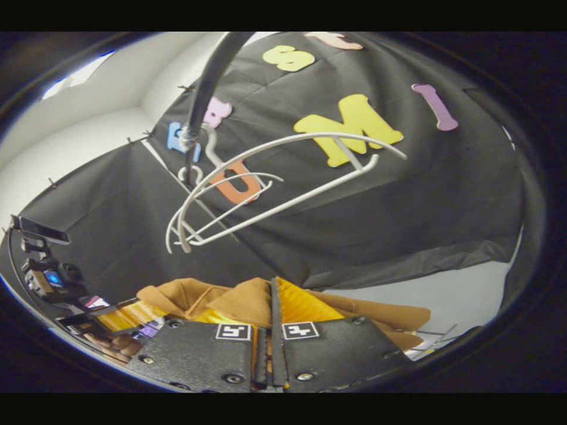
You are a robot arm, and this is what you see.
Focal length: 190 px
Query: is the camera less than 1 m away from the point at (398, 115)
(1) No
(2) Yes
Result: 2
Query: Pick the farther one: the point at (290, 327) or the point at (335, 118).
(1) the point at (335, 118)
(2) the point at (290, 327)
Result: 1
Query: Which is the more faraway one, the point at (290, 346) or the point at (218, 91)?
(1) the point at (218, 91)
(2) the point at (290, 346)
Result: 1
Query: Distance of the point at (93, 232) from the lens?
(1) 1.204 m
(2) 0.807 m
Result: 2
Query: Compute the depth of the point at (308, 352) in camera coordinates.
(1) 0.039 m
(2) 0.027 m
(3) 0.056 m
Result: 3
